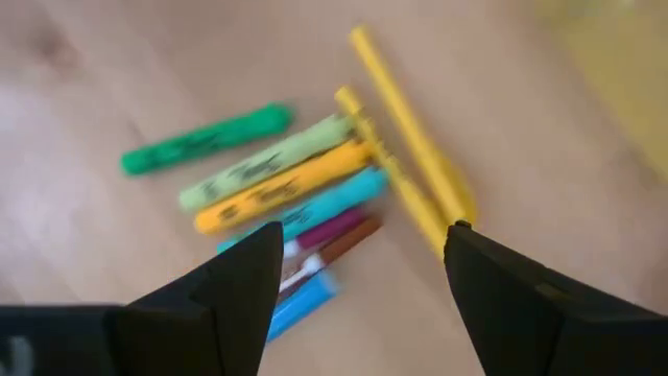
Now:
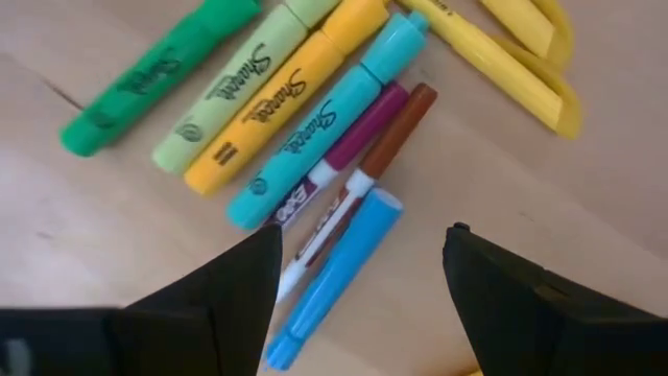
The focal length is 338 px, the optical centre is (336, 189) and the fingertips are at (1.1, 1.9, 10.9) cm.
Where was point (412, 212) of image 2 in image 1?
[345, 295]
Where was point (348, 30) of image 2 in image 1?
[335, 166]
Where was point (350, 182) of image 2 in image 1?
[308, 260]
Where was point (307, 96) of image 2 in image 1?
[295, 196]
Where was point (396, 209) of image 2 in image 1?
[332, 291]
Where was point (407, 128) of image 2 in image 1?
[355, 240]
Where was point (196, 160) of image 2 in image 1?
[207, 209]
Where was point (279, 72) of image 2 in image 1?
[284, 173]
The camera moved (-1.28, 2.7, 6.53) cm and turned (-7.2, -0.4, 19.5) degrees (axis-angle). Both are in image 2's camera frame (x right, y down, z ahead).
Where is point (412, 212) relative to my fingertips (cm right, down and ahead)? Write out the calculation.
Same point in image 1: (345, 295)
Lens distortion: small
Without the rotation = (345, 295) rotated by (7.2, 0.4, -19.5) degrees = (374, 242)
Shift in x = 374 − 412 = -38 px
Pixels from centre = 374 − 336 = 38 px
Depth = (focal length × move right − pixels from centre × move ahead) / shift = (338 × (-1.28) − 38 × 6.53) / (-38) = (-432.64 − 248.14) / (-38) = -680.78 / (-38) = 17.9 cm
Right of the camera = (x − centre x) × depth / focal length = (412 − 336) × 17.9 / 338 = 4.0 cm
Down from the camera = (y − centre y) × depth / focal length = (212 − 189) × 17.9 / 338 = 1.2 cm
Offset = (right, down, depth) − fingertips = (4.0, 1.2, 17.9) − (1.1, 1.9, 10.9) = (2.9, -0.7, 7.0) cm
Would the fingertips close on that exact spot? no
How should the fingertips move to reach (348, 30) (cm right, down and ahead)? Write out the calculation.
Same point in image 1: (335, 166)
Lens distortion: small
Without the rotation = (335, 166) rotated by (7.2, 0.4, -19.5) degrees = (322, 125)
Shift in y = 125 − 30 = 95 px
Pixels from centre = 125 − 189 = -64 px
Depth = (focal length × move down − pixels from centre × move ahead) / shift = (338 × 2.7 − (-64) × 6.53) / 95 = (912.6 − (-417.92)) / 95 = 1330.52 / 95 = 14.0 cm
Right of the camera = (x − centre x) × depth / focal length = (348 − 336) × 14.0 / 338 = 0.5 cm
Down from the camera = (y − centre y) × depth / focal length = (30 − 189) × 14.0 / 338 = -6.6 cm
Offset = (right, down, depth) − fingertips = (0.5, -6.6, 14.0) − (1.1, 1.9, 10.9) = (-0.6, -8.5, 3.1) cm
Would the fingertips close on that exact spot? no
